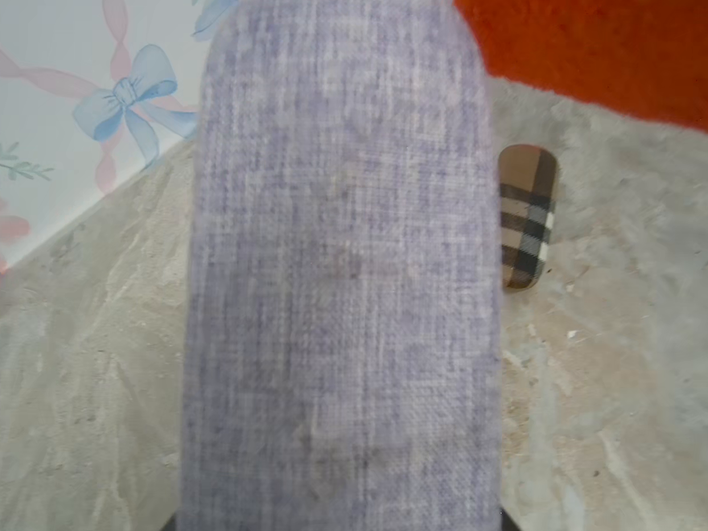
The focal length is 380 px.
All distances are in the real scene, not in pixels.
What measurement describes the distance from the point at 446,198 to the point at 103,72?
0.563 m

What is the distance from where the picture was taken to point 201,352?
0.214 feet

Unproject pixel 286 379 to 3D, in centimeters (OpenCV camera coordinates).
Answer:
(-1.1, 1.8, 6.2)

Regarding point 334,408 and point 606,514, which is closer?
point 334,408

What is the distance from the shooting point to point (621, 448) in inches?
10.75

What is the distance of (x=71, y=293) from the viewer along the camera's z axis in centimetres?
42.5

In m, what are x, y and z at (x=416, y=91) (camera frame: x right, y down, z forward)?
(0.011, -0.028, 0.069)

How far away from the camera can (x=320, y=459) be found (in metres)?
0.062

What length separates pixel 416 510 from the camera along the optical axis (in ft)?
0.213

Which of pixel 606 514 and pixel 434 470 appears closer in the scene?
pixel 434 470

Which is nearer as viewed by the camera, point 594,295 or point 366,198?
point 366,198

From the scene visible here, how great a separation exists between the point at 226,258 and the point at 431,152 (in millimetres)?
40

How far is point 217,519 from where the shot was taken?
0.062 m

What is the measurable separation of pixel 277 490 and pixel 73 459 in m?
0.373

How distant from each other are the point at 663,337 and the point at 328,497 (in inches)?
13.93

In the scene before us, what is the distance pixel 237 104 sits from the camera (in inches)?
2.65

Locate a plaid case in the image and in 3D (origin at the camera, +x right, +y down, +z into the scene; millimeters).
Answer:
(527, 215), at (153, -40, 348)

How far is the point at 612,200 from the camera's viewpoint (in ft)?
1.283
